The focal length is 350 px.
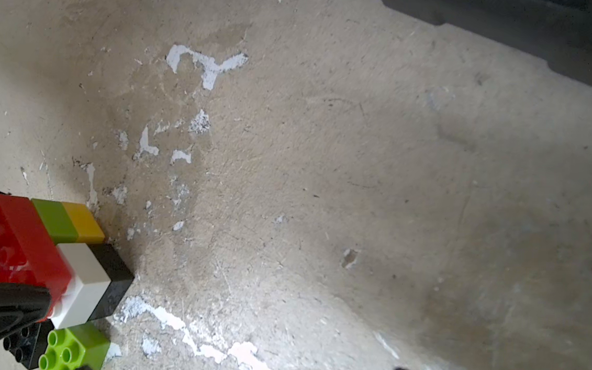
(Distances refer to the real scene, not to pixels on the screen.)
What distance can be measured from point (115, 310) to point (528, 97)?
23.6 cm

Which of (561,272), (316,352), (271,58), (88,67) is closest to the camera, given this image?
(561,272)

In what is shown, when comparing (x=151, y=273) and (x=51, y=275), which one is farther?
(x=151, y=273)

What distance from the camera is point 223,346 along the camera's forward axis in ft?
0.599

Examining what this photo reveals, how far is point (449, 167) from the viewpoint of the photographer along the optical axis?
0.160 metres

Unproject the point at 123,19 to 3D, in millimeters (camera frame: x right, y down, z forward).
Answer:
(-126, -113, 240)

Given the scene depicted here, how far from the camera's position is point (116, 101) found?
9.13 inches

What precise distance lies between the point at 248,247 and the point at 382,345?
0.074 meters

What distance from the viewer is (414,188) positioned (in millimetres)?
163

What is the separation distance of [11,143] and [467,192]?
0.339 m

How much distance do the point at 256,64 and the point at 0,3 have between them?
0.311 m

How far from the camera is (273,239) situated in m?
0.181

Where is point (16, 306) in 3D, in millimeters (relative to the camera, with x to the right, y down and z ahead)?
(-133, 54, 147)

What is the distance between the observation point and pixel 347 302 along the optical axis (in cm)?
16.6

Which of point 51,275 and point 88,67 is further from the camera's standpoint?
point 88,67

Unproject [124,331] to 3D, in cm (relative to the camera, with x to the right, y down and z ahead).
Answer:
(-10.8, 8.6, 20.5)

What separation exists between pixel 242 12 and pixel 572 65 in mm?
151

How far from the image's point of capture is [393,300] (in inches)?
6.30

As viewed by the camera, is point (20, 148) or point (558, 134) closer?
point (558, 134)

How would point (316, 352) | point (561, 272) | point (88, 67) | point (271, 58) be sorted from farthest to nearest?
point (88, 67) → point (271, 58) → point (316, 352) → point (561, 272)

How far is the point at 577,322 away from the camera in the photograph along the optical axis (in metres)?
0.141

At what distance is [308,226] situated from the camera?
176 millimetres

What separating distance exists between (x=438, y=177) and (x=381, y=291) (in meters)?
0.051
